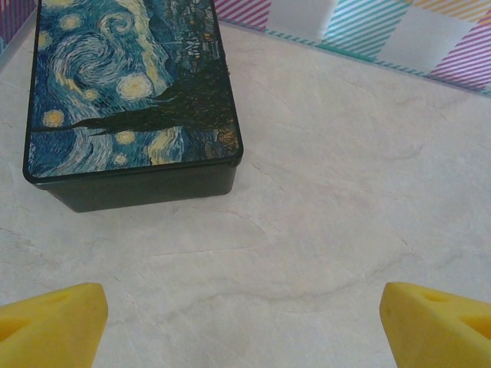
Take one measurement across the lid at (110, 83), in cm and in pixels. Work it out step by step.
Physical size ~ 17.7 cm
Edge pixels: (31, 92), (227, 70)
Apparent size = sqrt((227 - 31)**2 + (92 - 70)**2) = 197 px
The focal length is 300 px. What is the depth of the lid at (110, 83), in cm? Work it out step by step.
Distance = focal length * physical size / apparent size = 300 * 17.7 / 197 = 27.0 cm
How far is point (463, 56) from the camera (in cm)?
42.0
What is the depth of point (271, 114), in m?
0.387
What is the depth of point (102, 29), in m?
0.296
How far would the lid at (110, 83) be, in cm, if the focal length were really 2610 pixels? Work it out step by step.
Distance = focal length * physical size / apparent size = 2610 * 17.7 / 197 = 234.5 cm
